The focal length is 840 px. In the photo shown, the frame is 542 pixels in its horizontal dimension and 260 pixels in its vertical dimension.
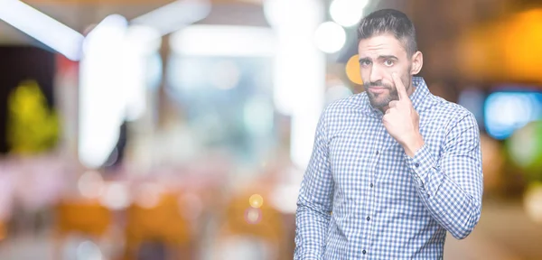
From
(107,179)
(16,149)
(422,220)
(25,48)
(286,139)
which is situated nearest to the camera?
(422,220)

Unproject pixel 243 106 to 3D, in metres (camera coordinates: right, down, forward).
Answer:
(-0.50, -0.42, 15.21)

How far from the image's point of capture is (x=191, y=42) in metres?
13.2

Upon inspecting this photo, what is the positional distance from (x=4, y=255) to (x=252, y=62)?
8039mm

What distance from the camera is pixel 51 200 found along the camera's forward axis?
9.32 metres

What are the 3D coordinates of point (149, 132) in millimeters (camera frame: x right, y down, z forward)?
(-1899, 35, 13094)

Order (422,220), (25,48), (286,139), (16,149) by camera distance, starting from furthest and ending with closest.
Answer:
(25,48)
(16,149)
(286,139)
(422,220)

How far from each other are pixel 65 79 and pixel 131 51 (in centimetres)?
413

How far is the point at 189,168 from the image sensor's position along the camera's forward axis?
8820 millimetres

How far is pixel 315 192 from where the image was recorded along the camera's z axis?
2193 millimetres

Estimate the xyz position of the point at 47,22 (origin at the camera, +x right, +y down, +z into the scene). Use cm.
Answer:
(-255, -123, 955)

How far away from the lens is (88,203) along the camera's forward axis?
6.83 meters

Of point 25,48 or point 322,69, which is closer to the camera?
point 322,69

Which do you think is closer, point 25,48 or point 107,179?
point 107,179

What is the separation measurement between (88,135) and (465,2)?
230 inches

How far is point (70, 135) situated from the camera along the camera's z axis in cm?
1252

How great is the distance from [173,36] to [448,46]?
14.2 ft

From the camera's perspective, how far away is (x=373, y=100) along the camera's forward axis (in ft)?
6.28

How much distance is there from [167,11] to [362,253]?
29.2 ft

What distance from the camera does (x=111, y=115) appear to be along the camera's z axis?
10.9m

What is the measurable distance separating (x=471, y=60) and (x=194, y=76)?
5.06m

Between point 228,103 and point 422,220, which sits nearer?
point 422,220

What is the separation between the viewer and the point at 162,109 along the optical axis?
1298 cm
